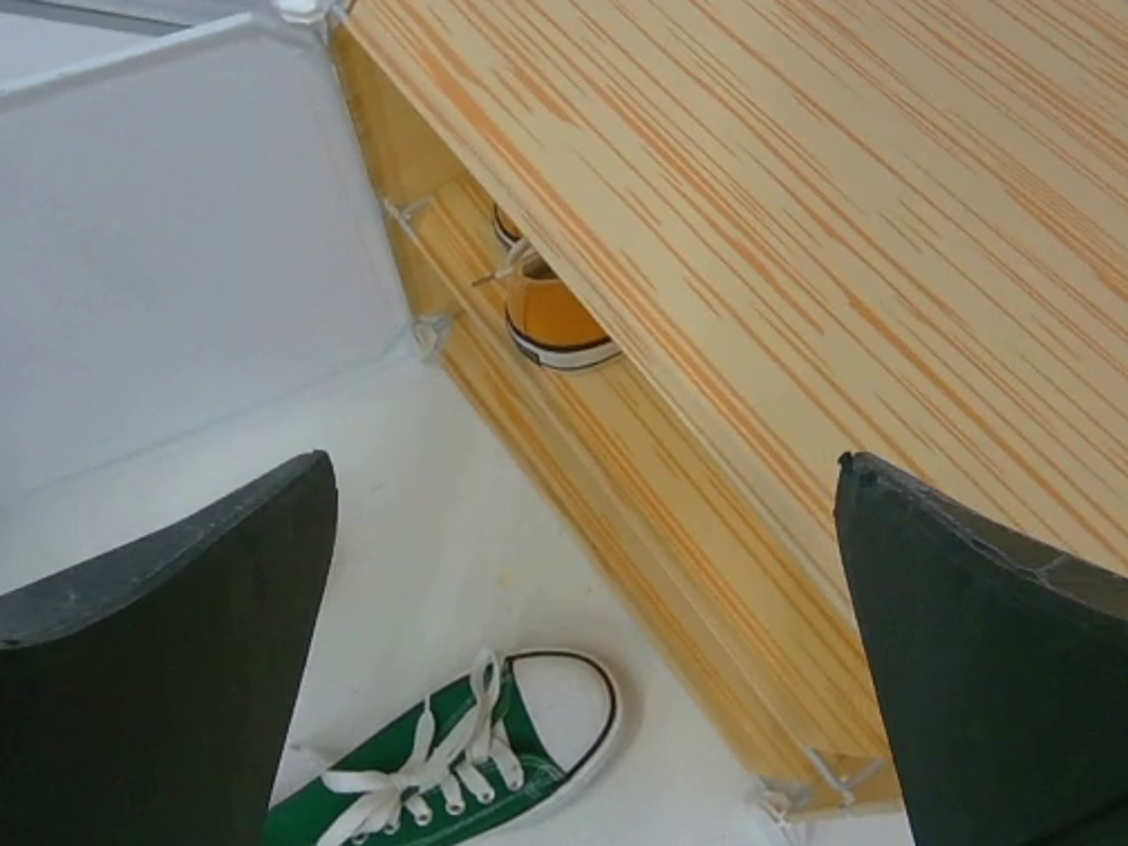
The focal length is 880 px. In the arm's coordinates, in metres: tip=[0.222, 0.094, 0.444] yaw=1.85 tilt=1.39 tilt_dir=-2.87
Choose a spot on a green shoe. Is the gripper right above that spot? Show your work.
Green shoe: at (511, 737)
Where the gripper would land: (580, 727)
Error right in the picture: about -0.039 m
Error up in the picture: about -0.005 m
Picture right, in the arm's axes = (cos(yaw), sin(yaw)) = (cos(1.85), sin(1.85)) = (-0.276, 0.961)
Picture up, in the arm's axes = (-sin(yaw), cos(yaw)) = (-0.961, -0.276)
Move = error right * picture right + error up * picture up = -0.039 * (-0.276, 0.961) + (-0.005) * (-0.961, -0.276) = (0.016, -0.036) m
Goal = tip + move = (0.222, 0.094) + (0.016, -0.036) = (0.238, 0.058) m
Distance to move = sqrt(0.016^2 + (-0.036)^2) = 0.039 m
Lined up (within 0.02 m)? 0.039 >= 0.02, so no
